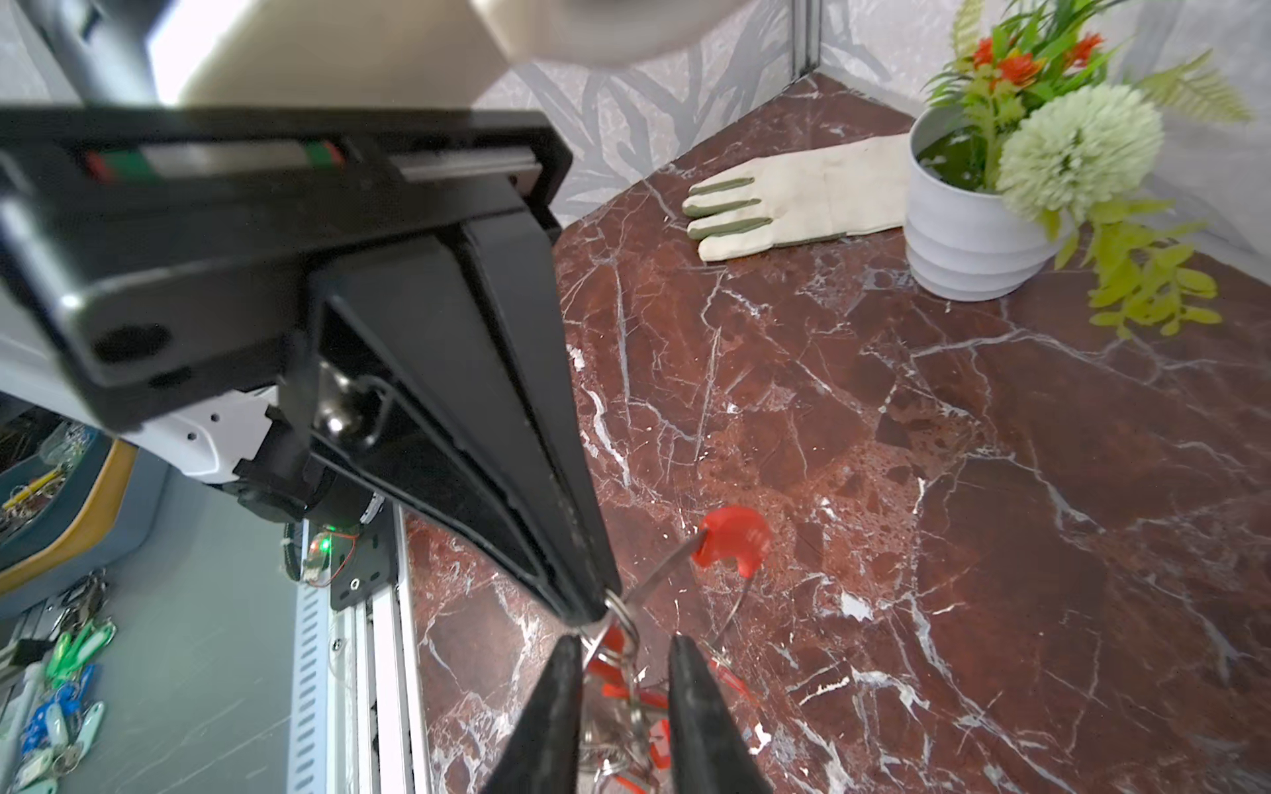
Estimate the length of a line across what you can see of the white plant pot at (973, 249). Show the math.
Real size ≈ 13.6 cm
Edges: (909, 158), (1011, 290)
Apparent size = √((1011 − 909)² + (290 − 158)²) = 167 px
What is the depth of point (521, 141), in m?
0.110
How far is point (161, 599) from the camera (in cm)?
53.1
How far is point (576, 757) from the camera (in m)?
0.078
